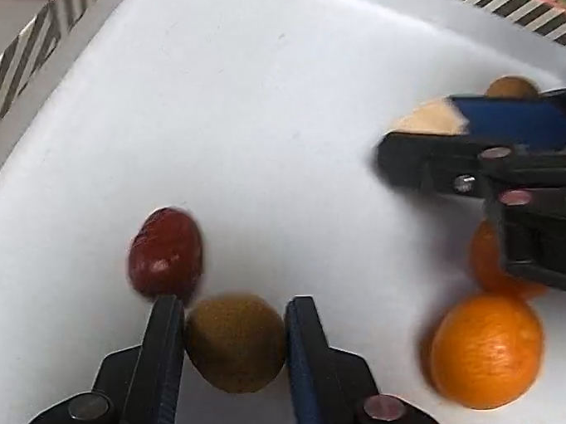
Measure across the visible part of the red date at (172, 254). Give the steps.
Physical size ≈ 2.1 cm
Opposite edges: (128, 252), (203, 257)
Size in pixels = √((203 - 128)² + (257 - 252)²) = 75 px
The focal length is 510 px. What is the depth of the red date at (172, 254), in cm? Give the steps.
Depth = focal length · physical size / size in pixels = 510 · 2.1 / 75 = 14.3 cm
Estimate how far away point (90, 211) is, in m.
0.157
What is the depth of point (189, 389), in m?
0.131
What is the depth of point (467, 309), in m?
0.122
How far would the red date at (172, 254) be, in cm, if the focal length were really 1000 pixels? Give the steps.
Depth = focal length · physical size / size in pixels = 1000 · 2.1 / 75 = 28.0 cm
